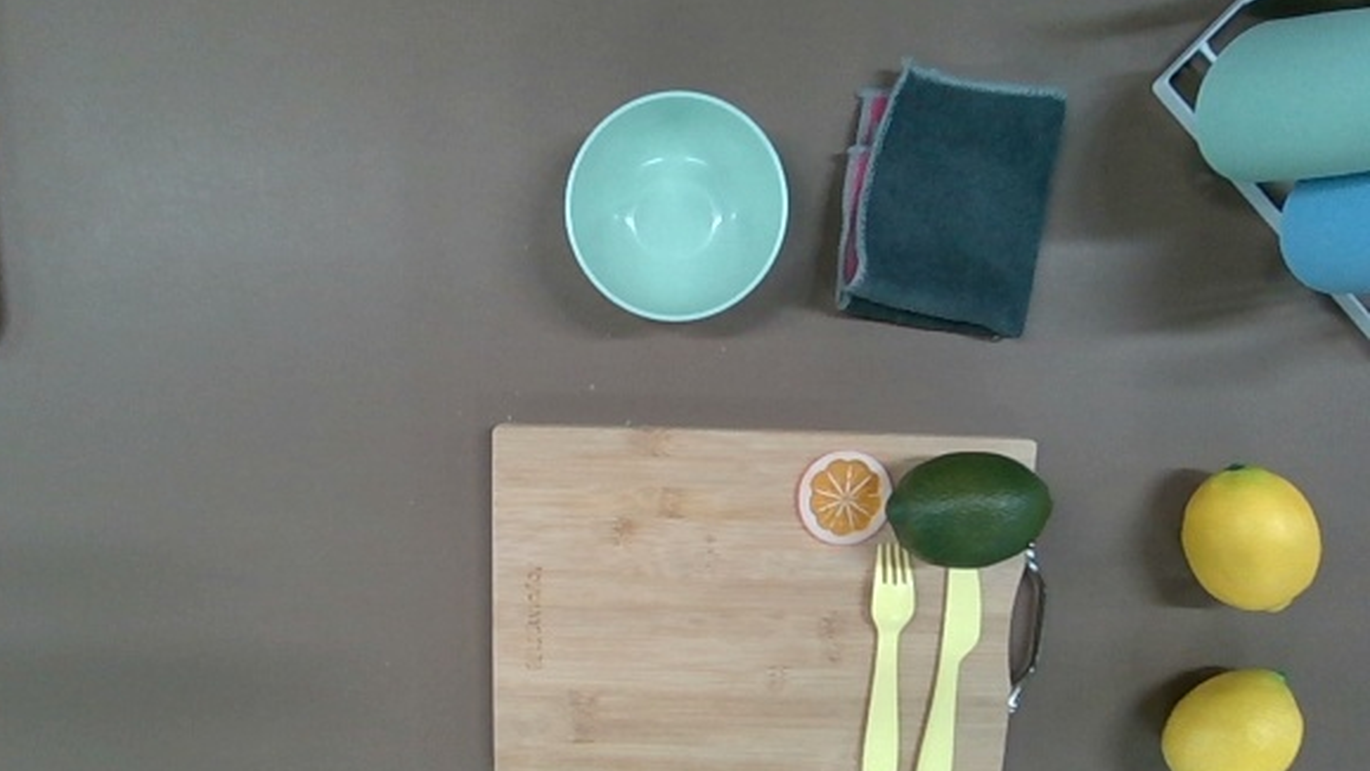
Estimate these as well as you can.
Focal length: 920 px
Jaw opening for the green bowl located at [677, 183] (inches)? 4.7 in.
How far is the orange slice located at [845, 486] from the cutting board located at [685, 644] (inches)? 5.5 in.
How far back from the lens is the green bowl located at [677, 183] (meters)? 0.529 m.
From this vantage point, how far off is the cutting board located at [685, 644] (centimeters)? 57.8 cm.
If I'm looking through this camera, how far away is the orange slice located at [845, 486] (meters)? 0.552 m.
